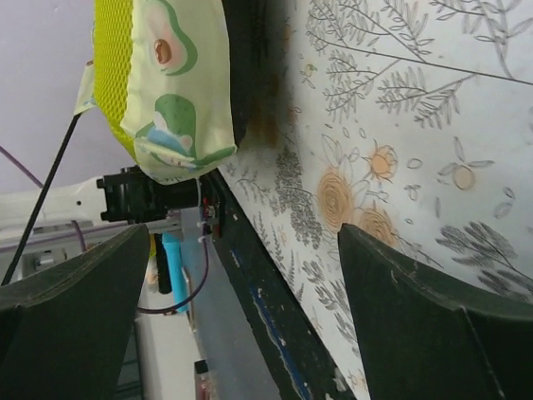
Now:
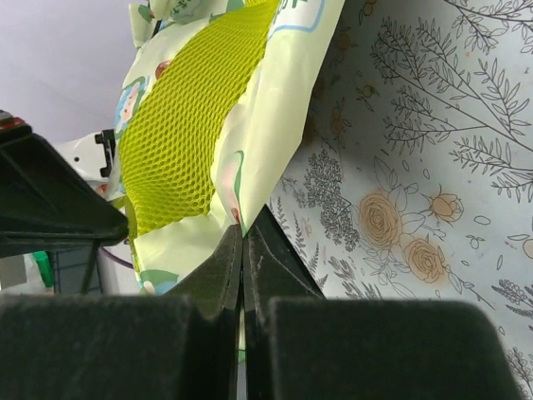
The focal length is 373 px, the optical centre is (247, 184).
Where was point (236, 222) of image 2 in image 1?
moved
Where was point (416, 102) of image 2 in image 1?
[343, 63]
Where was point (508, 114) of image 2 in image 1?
[414, 37]
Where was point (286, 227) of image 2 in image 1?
[267, 243]
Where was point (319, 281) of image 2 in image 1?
[298, 294]
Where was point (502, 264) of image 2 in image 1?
[440, 209]
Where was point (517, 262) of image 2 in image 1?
[452, 199]
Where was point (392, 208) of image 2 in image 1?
[342, 184]
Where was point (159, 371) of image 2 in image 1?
on the gripper
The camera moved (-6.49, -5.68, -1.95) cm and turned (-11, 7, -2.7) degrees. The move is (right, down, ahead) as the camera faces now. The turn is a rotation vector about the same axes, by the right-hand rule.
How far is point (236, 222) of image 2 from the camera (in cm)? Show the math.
Same point in image 1: it moved, so can't triangulate
Depth ~ 14.0 cm
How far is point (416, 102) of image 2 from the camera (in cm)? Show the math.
Same point in image 1: (343, 63)
Lens distortion: small
Corrected for the turn = (343, 63) rotated by (11, -7, 2.7) degrees = (309, -14)
Parallax in y = -14 - 102 = -116 px
Pixels from centre = -14 - 184 = -198 px
Depth = (focal length * move down - pixels from centre * move ahead) / parallax = (373 * (-5.68) - (-198) * (-1.95)) / (-116) = (-2118.64 - 386.1) / (-116) = -2504.74 / (-116) = 21.6 cm
